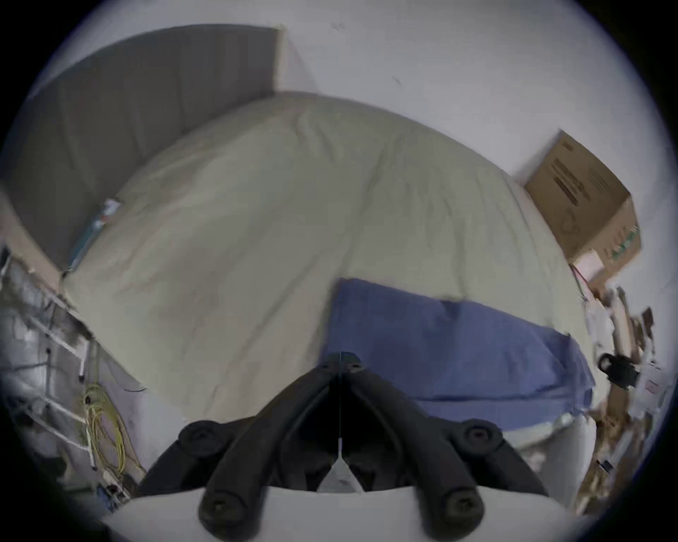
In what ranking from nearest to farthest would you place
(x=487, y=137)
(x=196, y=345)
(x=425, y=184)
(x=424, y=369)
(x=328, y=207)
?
(x=196, y=345) → (x=424, y=369) → (x=328, y=207) → (x=425, y=184) → (x=487, y=137)

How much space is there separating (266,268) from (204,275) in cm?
7.2

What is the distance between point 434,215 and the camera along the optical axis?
0.32m

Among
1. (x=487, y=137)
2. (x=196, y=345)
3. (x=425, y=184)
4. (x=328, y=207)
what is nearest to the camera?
(x=196, y=345)

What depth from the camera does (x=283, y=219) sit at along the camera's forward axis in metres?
0.25

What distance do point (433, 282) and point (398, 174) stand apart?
9.74 inches

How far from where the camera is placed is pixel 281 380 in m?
0.16

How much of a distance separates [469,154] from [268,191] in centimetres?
88.6

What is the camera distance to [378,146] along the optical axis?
0.43m

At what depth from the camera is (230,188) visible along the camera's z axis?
25.9 cm

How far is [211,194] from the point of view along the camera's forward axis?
24.7 centimetres

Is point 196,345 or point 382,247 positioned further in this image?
point 382,247

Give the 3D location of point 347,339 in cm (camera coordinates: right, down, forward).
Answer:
(0.8, 6.7, 19.1)

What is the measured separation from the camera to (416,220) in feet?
0.99

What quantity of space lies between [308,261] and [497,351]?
28.4cm

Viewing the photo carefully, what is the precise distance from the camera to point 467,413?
164mm

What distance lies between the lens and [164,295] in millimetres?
164

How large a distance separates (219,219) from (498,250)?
491 millimetres

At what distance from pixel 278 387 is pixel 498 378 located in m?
0.27

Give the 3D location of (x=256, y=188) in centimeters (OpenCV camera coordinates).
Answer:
(-12.5, -12.6, 26.8)

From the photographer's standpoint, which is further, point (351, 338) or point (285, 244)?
point (285, 244)

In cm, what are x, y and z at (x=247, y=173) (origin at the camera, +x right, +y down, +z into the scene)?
(-15.0, -16.1, 28.3)
